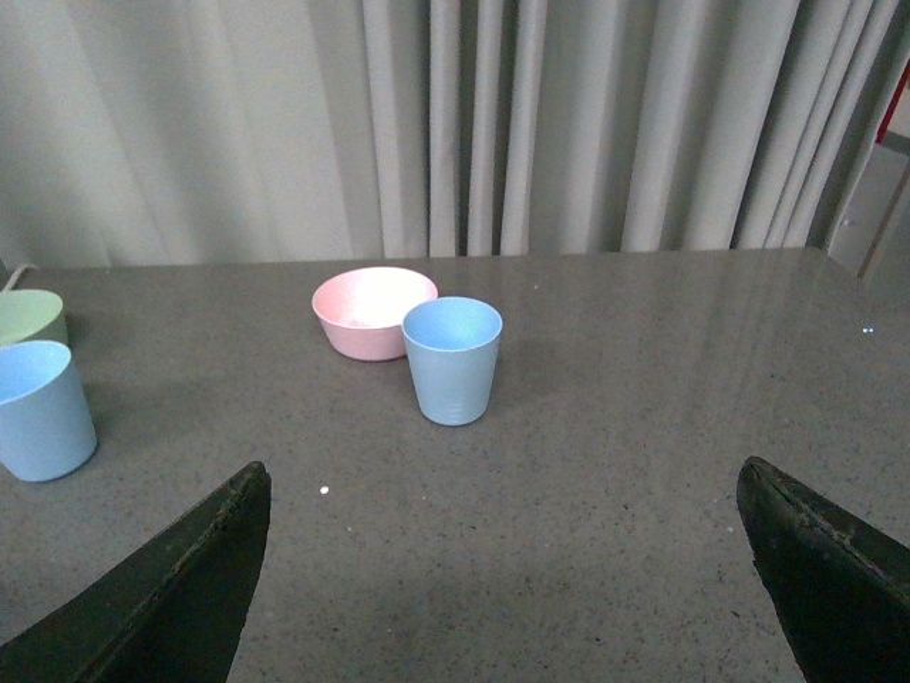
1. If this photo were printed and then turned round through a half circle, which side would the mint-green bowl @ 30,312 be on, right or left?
Right.
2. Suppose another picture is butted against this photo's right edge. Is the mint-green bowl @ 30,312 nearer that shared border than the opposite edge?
No.
